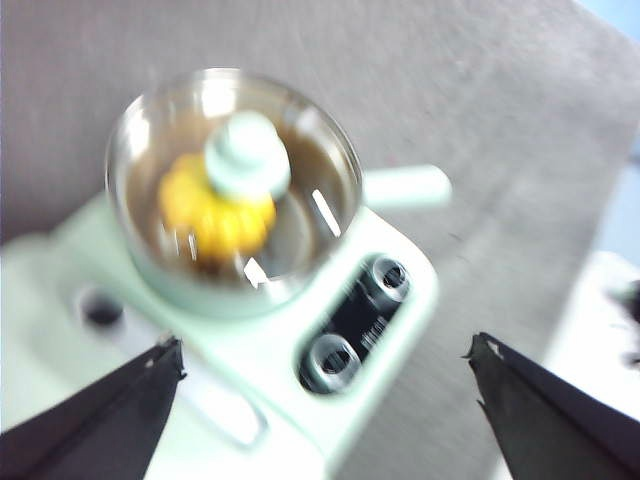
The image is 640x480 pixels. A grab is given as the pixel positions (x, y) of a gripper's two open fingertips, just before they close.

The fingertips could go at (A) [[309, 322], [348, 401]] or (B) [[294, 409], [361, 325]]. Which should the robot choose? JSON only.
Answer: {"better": "B", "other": "blocked"}

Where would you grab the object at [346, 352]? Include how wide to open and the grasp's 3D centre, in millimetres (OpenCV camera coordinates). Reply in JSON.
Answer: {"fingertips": [[296, 386], [358, 345]], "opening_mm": 56, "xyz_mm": [1, 92, 336]}

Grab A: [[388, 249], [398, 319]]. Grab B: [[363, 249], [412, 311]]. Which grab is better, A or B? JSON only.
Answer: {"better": "A", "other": "blocked"}

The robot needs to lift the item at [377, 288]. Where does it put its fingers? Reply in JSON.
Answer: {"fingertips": [[385, 249], [397, 317]]}

